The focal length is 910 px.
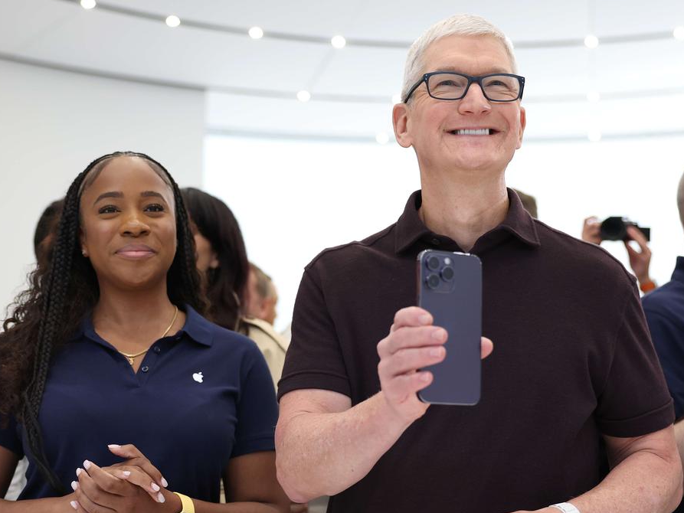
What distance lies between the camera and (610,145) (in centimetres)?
1068

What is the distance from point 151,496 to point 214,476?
0.83 feet

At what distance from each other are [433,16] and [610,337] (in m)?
6.14

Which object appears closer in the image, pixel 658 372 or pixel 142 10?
pixel 658 372

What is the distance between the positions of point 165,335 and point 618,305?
43.3 inches

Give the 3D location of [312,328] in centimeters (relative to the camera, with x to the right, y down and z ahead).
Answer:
(-5, 13, 165)

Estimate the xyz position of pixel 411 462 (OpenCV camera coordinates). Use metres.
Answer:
(0.12, 0.36, 1.57)

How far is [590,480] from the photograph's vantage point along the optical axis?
1649 mm

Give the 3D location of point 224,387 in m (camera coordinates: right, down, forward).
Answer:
(-0.28, 0.31, 2.15)

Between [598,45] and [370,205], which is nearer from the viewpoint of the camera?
[598,45]

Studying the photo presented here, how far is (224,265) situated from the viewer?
3214 millimetres

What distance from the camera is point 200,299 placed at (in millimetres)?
2460

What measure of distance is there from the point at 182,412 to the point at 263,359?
31cm

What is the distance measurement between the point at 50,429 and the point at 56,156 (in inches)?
270

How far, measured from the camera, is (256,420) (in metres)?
2.19

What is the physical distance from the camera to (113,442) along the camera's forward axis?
202cm

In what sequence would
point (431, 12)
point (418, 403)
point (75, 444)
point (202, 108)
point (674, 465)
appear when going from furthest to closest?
point (202, 108)
point (431, 12)
point (75, 444)
point (674, 465)
point (418, 403)

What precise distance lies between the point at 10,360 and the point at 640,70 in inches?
298

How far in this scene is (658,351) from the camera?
2.34m

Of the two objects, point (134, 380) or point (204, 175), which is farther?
point (204, 175)

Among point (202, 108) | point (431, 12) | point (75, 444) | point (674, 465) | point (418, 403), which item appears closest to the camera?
point (418, 403)

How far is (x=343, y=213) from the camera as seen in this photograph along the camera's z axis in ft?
35.5

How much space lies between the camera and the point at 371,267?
5.54ft
